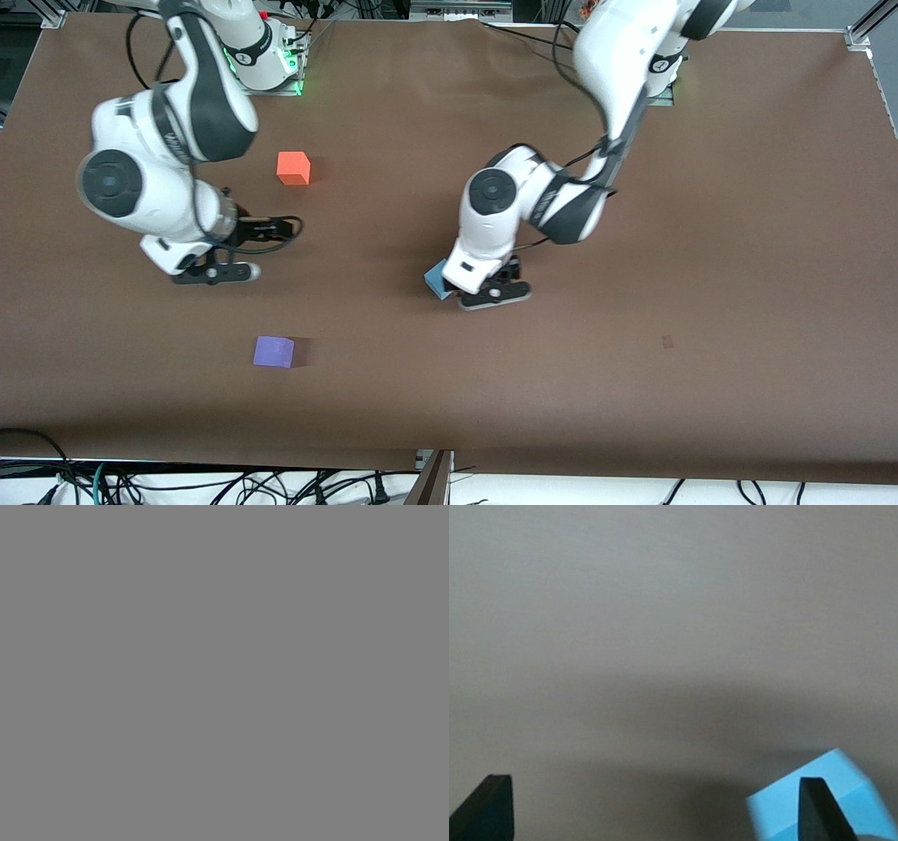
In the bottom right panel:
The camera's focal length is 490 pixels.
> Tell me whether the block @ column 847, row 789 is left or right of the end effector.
Right
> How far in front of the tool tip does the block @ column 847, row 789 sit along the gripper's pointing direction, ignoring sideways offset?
~0.107 m
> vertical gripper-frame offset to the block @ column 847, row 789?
Down 0.054 m
